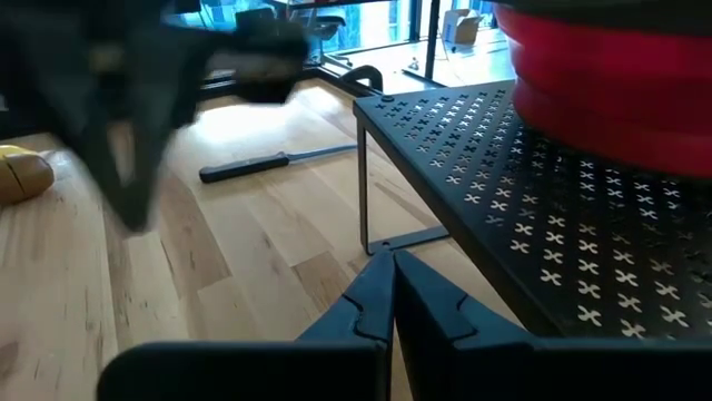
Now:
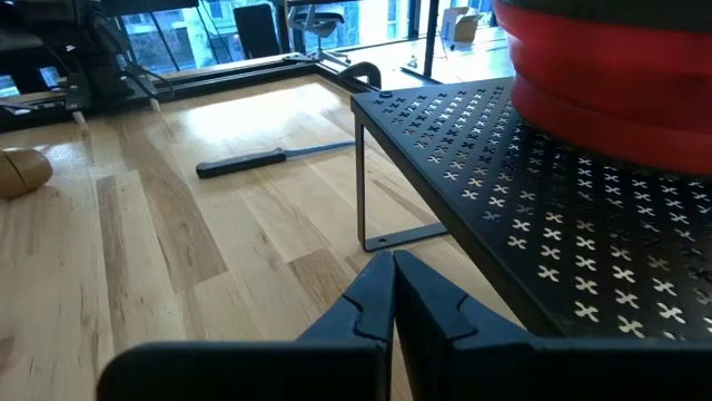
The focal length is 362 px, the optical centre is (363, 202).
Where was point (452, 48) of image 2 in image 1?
[453, 50]
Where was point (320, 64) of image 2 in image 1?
[322, 67]
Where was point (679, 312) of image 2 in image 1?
[682, 316]
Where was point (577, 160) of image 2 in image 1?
[579, 164]
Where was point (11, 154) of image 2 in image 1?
[13, 160]
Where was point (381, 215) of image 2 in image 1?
[383, 218]
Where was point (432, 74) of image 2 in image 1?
[433, 76]
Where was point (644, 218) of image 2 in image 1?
[647, 221]
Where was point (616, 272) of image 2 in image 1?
[619, 275]
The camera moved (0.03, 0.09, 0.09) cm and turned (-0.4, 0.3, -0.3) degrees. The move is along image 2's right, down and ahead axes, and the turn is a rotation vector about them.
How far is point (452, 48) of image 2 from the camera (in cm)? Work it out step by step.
Match in image 1: (453, 50)
Lens distortion: small
Corrected for the turn = (453, 50) rotated by (0.4, -0.3, 0.3) degrees = (452, 48)
Shift in x = 452 - 452 = 0 px, too small to triangulate
Estimated depth ≈ 406.0 cm
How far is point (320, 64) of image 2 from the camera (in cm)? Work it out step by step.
Match in image 1: (322, 67)
Lens distortion: small
Corrected for the turn = (322, 67) rotated by (0.4, -0.3, 0.3) degrees = (321, 64)
Shift in x = 321 - 320 = 1 px, too small to triangulate
Estimated depth ≈ 75.6 cm
